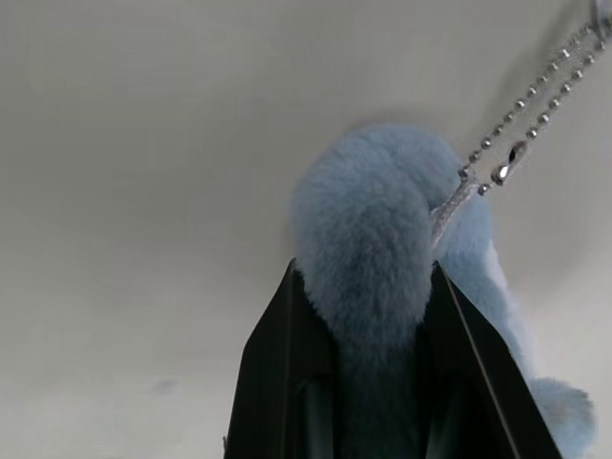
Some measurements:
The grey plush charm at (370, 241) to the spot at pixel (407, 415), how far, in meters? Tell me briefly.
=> approx 0.027m
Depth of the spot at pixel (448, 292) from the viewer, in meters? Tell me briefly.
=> About 0.069m from the camera.
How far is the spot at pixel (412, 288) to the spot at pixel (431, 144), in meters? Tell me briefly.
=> I get 0.036m.
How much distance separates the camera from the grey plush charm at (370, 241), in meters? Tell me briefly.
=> About 0.068m.
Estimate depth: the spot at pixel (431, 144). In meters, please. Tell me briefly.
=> Close to 0.089m.
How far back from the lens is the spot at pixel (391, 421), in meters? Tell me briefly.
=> 0.065m or so.
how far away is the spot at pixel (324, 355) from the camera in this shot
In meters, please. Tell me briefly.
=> Maybe 0.061m.
